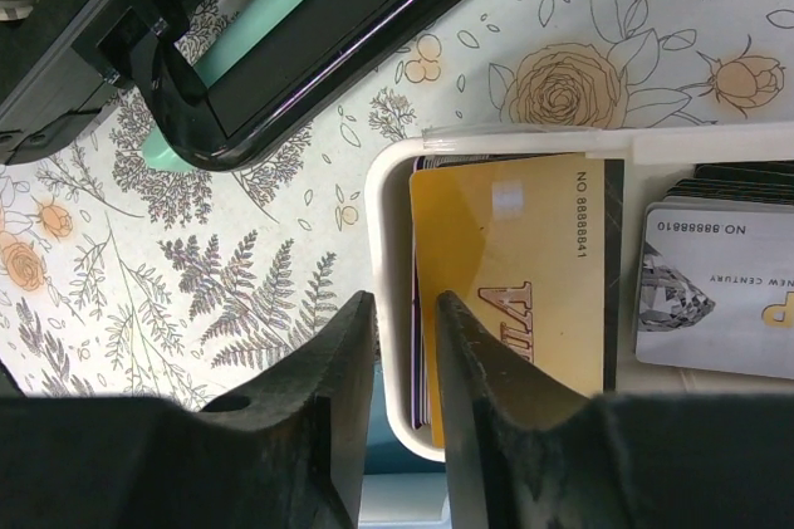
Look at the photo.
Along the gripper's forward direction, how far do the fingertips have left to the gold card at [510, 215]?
Roughly 1.6 cm ahead of the tips.
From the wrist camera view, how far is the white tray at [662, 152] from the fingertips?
Roughly 7.4 cm.
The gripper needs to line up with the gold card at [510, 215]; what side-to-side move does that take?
Something like 2.9 cm to the right.
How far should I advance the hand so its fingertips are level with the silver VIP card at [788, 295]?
1.0 cm along the approach axis.
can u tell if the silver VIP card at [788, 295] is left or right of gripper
Right for the silver VIP card at [788, 295].
